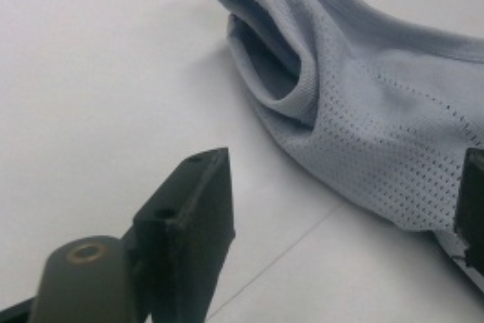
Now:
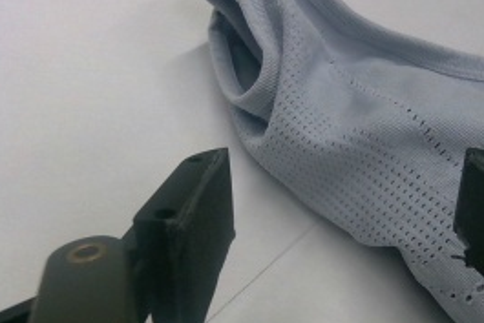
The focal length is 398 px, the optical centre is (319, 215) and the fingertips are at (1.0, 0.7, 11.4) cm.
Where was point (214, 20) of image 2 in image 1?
[233, 27]
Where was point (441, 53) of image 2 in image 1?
[454, 40]
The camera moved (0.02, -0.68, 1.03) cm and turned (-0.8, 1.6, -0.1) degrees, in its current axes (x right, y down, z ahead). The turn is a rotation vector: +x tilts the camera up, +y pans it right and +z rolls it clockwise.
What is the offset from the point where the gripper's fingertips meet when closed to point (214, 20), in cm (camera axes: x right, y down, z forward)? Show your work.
Match in image 1: (233, 27)
Lens distortion: small
Corrected for the turn = (233, 27) rotated by (0.8, -1.6, 0.1) degrees = (221, 19)
Disparity in x = 221 - 214 = 7 px, too small to triangulate
Depth by eye ≈ 21.9 cm
Right of the camera = (x - centre x) · depth / focal length = (214 - 319) · 21.9 / 398 = -5.8 cm
Down from the camera = (y - centre y) · depth / focal length = (20 - 215) · 21.9 / 398 = -10.7 cm
From the fingertips = (right, down, depth) - fingertips = (-5.8, -10.7, 21.9) - (1.0, 0.7, 11.4) = (-6.8, -11.4, 10.5) cm
Would the fingertips close on that exact spot? no
